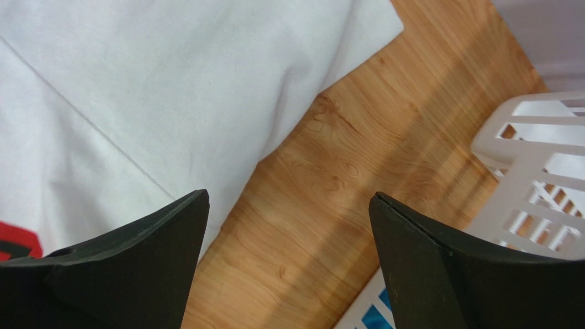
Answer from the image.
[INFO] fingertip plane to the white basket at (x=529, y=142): 49 mm
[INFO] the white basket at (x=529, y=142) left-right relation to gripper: Right
